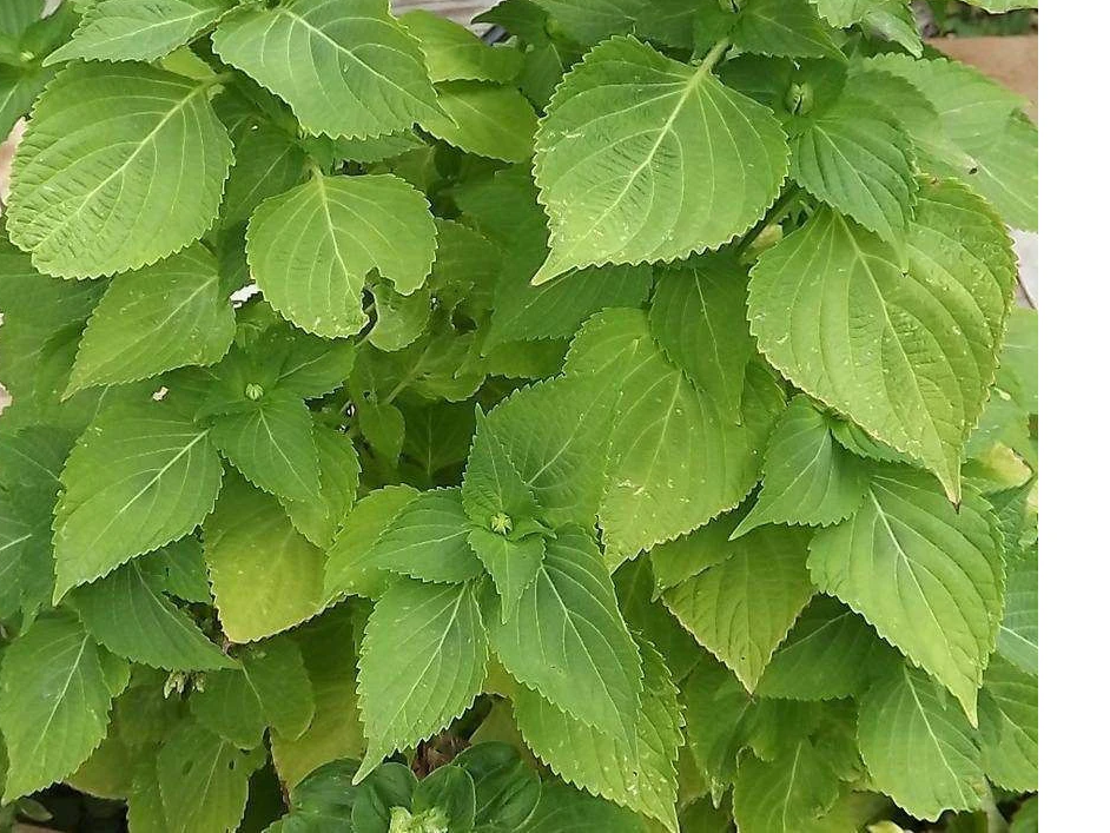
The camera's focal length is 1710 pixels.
The distance from the camera to the broad green leaf at (893,319) is 0.61m.
The estimated width of the broad green leaf at (893,319) is 0.09m.
